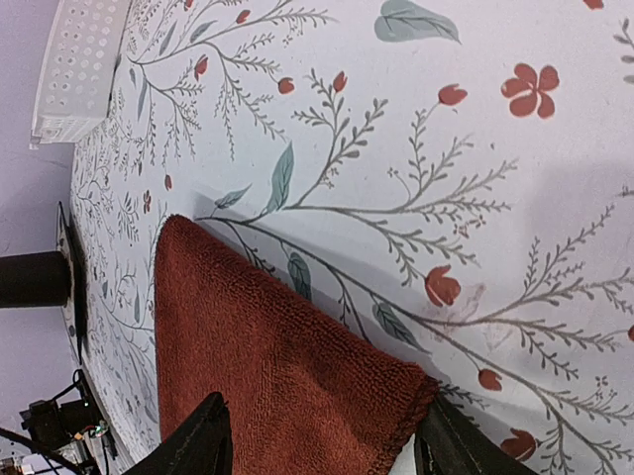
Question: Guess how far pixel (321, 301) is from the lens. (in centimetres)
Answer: 12.0 cm

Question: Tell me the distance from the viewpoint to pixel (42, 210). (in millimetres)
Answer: 502 mm

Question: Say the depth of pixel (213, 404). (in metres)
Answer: 0.083 m

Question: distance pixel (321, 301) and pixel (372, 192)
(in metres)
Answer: 0.043 m

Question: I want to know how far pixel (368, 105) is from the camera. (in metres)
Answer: 0.105 m

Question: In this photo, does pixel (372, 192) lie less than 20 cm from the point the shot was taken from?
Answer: yes

